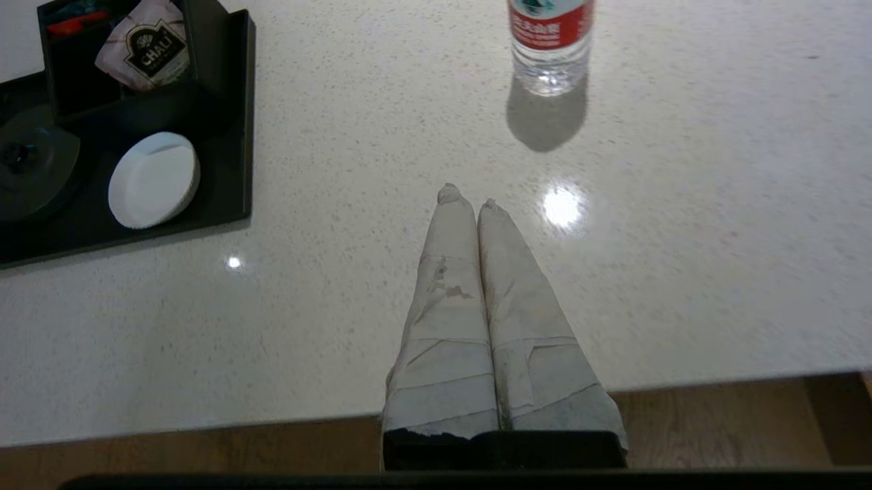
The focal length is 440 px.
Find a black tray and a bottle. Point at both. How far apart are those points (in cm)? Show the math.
Black tray: pixel (83, 229), depth ≈ 45.5 cm
Bottle: pixel (549, 22), depth ≈ 29.5 cm
Difference in the image plane ≈ 46.9 cm
Depth difference = 45.5 - 29.5 = 16.0 cm
Straight-line distance = √(difference in the image plane² + depth difference²) = √(46.9² + 16.0²) = 49.6 cm
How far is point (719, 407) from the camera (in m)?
0.986
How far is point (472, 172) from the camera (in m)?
0.372
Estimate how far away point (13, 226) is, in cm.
47.4
